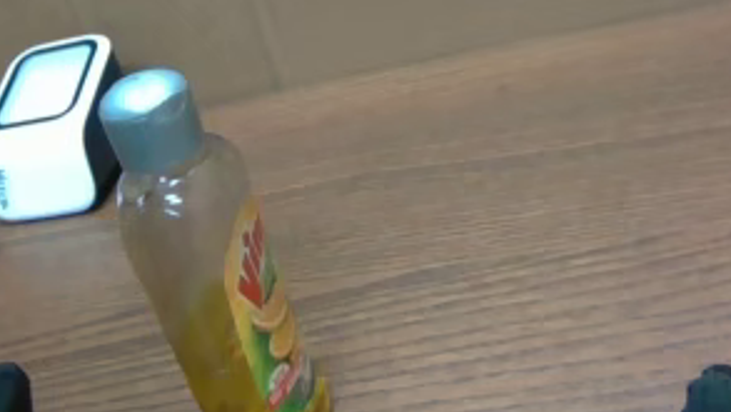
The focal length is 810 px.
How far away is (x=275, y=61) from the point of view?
63.8cm

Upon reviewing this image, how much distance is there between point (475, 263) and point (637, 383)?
0.103 metres

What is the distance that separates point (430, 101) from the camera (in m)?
0.568

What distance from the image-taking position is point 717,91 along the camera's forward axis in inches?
19.35

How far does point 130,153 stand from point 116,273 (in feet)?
0.772

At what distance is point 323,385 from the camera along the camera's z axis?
0.335m

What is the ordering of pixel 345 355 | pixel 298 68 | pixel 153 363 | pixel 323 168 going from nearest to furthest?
pixel 345 355
pixel 153 363
pixel 323 168
pixel 298 68

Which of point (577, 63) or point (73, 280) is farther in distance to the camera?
point (577, 63)

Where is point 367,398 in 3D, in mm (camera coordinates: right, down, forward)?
(0, 80, 355)

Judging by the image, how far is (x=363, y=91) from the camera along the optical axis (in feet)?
2.003

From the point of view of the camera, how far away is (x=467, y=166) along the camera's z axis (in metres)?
0.488

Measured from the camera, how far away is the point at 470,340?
0.369 m

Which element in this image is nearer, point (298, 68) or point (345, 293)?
point (345, 293)

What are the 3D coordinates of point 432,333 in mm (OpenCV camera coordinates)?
(29, 56, 378)

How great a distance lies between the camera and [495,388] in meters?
0.343

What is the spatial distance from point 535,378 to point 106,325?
0.230 metres

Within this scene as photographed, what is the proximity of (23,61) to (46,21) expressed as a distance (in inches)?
2.34

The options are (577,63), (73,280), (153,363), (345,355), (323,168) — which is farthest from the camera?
(577,63)

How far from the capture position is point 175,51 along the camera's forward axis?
0.639m

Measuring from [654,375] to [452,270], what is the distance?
11.1 centimetres

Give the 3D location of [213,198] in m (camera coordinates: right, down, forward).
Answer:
(-0.052, -0.003, 0.273)

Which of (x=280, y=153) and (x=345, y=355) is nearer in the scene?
(x=345, y=355)

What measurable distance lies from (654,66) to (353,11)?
21.9 centimetres
